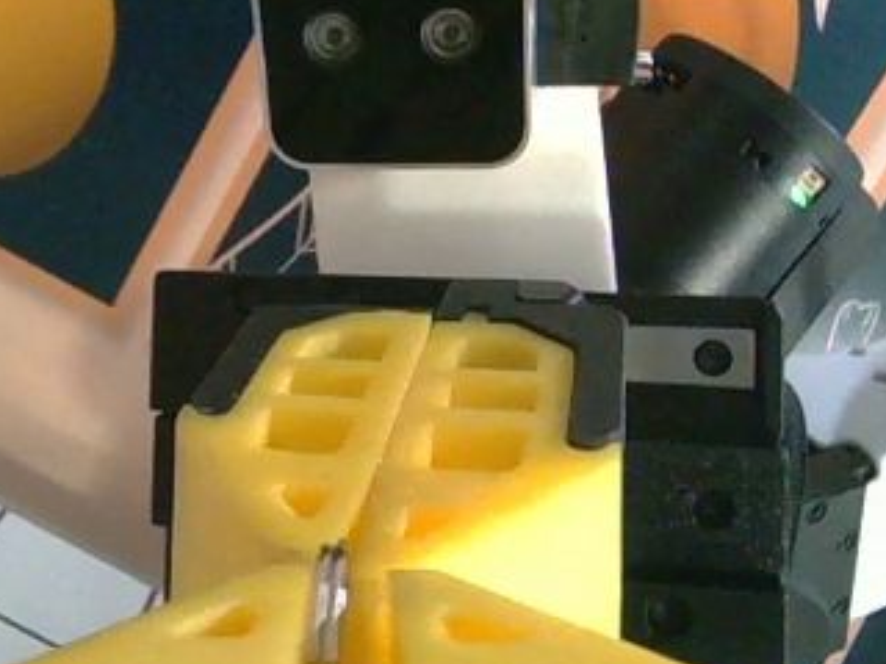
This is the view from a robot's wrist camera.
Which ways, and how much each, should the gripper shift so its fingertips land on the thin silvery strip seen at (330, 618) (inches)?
left: 0.1 in, up: 0.2 in, back: 0.2 in
